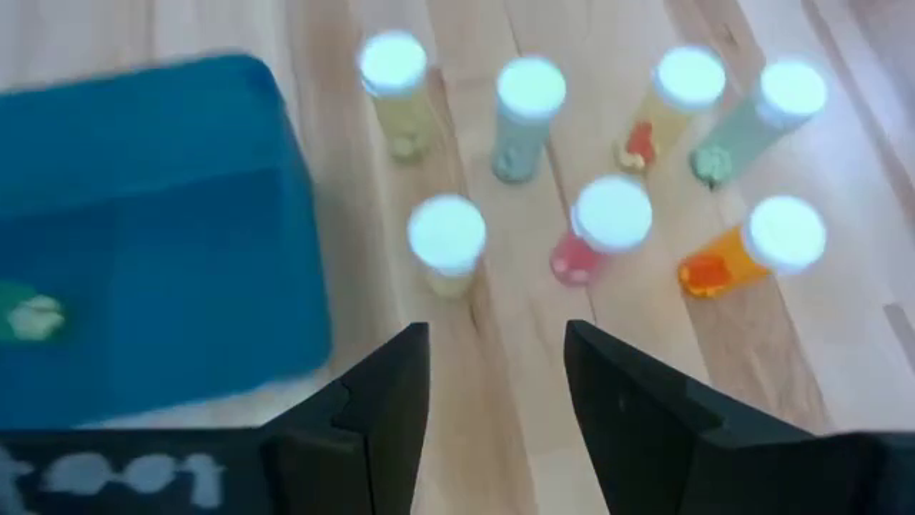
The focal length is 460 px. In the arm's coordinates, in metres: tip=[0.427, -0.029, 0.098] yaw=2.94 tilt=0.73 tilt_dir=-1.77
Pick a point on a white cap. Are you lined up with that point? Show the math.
White cap: at (446, 228)
Spot straight below the gripper: (486, 391)
Offset right in the image: about -0.015 m
Offset up in the image: about 0.049 m
Image right, in the arm's axes = (cos(yaw), sin(yaw)) = (cos(2.94), sin(2.94)) = (-0.980, 0.200)
Image up, in the arm's axes = (-sin(yaw), cos(yaw)) = (-0.200, -0.980)
Move = offset right * image right + offset up * image up = -0.015 * (-0.980, 0.200) + 0.049 * (-0.200, -0.980) = (0.005, -0.051) m
Target = tip + move = (0.427, -0.029) + (0.005, -0.051) = (0.432, -0.080) m
Distance to move = sqrt(0.005^2 + (-0.051)^2) = 0.051 m
Lined up (within 0.02 m)? 0.051 >= 0.02, so no
